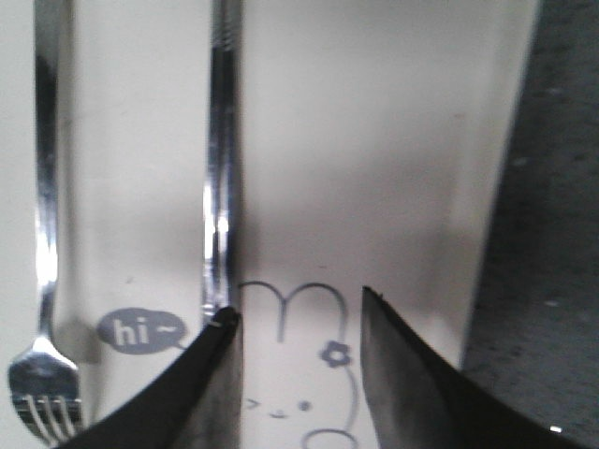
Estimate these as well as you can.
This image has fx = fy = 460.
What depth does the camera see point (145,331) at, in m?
0.166
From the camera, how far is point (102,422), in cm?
6.9
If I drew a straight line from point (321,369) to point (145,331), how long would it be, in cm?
6.5
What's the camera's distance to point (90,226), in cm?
15.8
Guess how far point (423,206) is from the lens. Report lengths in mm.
158
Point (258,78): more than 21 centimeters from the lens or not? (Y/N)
N
